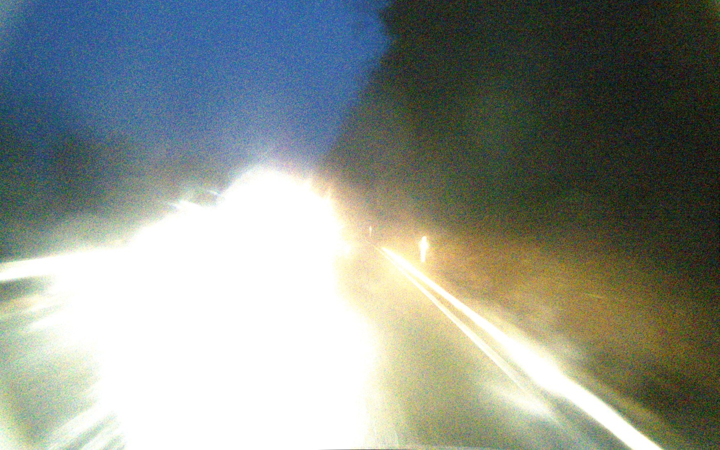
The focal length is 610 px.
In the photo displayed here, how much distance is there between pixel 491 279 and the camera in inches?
595

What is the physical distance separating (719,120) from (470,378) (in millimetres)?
6473

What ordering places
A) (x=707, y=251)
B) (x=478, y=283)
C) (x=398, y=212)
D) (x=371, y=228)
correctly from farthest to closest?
(x=371, y=228), (x=398, y=212), (x=478, y=283), (x=707, y=251)

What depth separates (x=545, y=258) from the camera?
13861 millimetres

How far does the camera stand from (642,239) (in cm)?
1029

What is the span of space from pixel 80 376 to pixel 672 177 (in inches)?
415

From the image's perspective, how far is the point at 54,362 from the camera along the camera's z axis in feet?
22.1

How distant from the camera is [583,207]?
15.6 m

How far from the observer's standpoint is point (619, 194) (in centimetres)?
1348

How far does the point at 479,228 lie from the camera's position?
91.6 ft

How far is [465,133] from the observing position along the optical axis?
3166 centimetres

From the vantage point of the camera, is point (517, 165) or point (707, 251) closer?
point (707, 251)

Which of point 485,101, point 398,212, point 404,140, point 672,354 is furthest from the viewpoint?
point 398,212

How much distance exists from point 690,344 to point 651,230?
15.0 feet

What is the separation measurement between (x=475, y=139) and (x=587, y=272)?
69.0 feet

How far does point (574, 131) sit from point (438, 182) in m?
20.8

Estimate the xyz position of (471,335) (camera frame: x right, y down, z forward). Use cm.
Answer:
(148, 152, 847)

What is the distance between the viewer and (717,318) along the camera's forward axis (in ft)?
21.0

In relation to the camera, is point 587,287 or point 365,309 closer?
point 587,287

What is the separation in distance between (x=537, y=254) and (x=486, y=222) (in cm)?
1395

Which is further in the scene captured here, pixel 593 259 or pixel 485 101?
pixel 485 101

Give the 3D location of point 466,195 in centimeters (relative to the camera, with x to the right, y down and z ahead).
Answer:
(534, -129, 3218)

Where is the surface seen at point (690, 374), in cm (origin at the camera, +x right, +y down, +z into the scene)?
(316, 142, 589)
